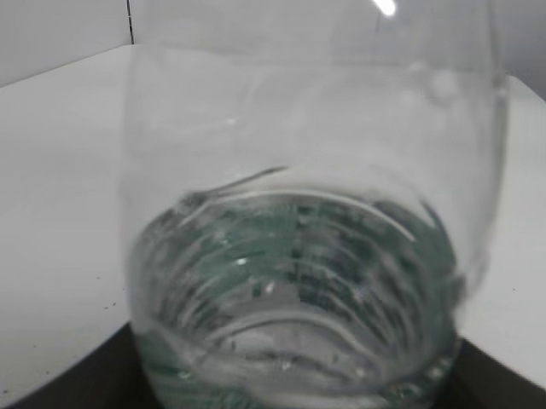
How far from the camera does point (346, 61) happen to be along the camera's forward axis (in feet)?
1.62

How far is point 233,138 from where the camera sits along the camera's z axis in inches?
14.06

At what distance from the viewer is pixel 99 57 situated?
1.884 feet

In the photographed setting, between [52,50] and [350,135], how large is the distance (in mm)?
388

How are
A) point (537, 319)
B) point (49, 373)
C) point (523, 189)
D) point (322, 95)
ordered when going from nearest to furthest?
1. point (49, 373)
2. point (537, 319)
3. point (523, 189)
4. point (322, 95)

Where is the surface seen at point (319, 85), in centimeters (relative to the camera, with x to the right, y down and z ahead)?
(5.0, -11.2, 44.9)

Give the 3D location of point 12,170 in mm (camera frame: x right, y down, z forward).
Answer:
(-181, -14, 293)

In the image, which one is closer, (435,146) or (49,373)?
(49,373)

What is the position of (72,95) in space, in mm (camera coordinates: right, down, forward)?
(-207, -98, 437)

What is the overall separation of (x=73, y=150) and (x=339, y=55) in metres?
0.31

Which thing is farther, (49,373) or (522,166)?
(522,166)

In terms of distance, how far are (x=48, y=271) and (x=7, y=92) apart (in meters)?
0.30

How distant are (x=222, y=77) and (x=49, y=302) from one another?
30.7 cm

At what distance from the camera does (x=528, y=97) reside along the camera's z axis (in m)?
0.51

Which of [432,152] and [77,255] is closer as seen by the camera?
[77,255]

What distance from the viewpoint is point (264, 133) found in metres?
0.37

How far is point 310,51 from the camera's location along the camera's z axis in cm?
48.8

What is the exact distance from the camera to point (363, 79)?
1.534ft

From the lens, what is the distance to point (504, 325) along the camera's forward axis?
0.647 ft

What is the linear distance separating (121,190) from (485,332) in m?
0.23

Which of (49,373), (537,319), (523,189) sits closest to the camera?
(49,373)

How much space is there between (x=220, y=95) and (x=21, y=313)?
0.28 m

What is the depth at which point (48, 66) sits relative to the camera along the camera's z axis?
51.7 centimetres
